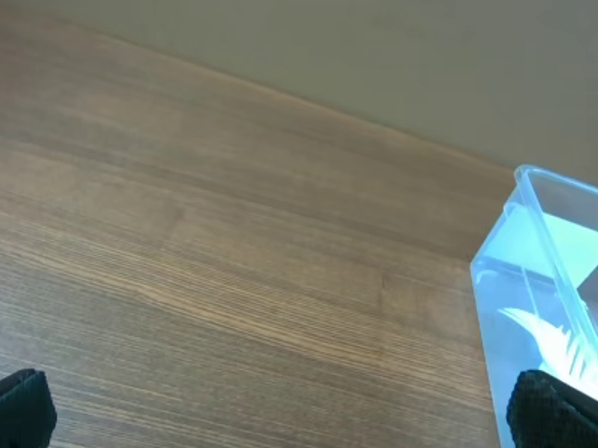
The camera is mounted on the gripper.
Depth-wise, of the fork container at (508, 310) and the pale wall at (405, 26), the nearer is the fork container.
The estimated distance from point (128, 141) to the pale wall at (405, 26) is 33.1 cm.
With point (128, 141) set to zero depth, point (415, 147) sits at 16.7 cm.
